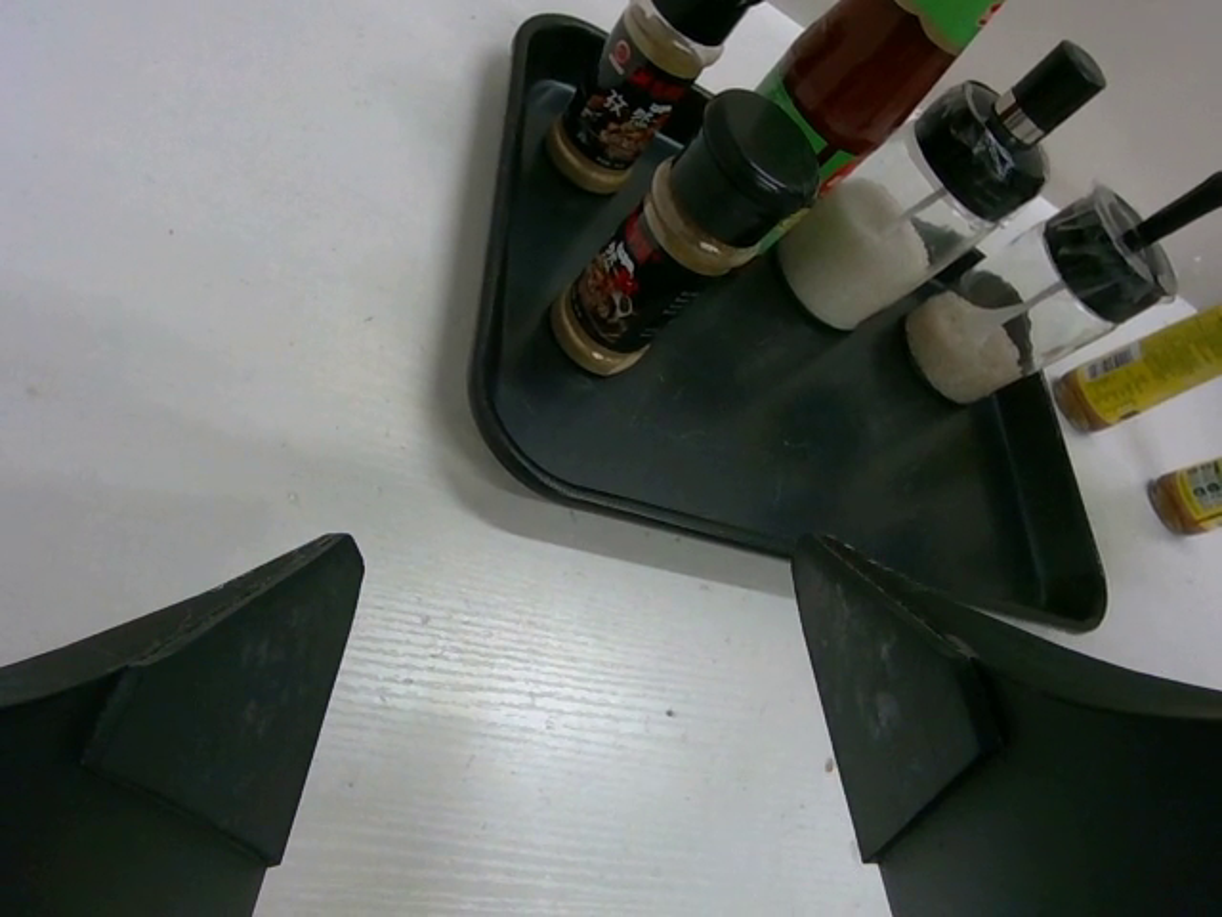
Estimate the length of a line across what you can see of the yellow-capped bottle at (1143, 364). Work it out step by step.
Real span ≈ 3.8 cm
Edge pixels: (1134, 344), (1160, 401)
Span in pixels = √((1160 - 1134)² + (401 - 344)²) = 63 px
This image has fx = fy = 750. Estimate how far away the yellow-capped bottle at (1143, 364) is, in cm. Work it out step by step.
Depth = focal length × real span / span in pixels = 750 × 3.8 / 63 = 45.2 cm
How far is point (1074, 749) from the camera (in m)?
0.06
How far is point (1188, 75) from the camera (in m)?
0.55
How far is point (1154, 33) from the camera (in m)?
0.52
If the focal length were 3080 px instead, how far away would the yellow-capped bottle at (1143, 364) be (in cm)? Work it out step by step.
Depth = focal length × real span / span in pixels = 3080 × 3.8 / 63 = 185.8 cm
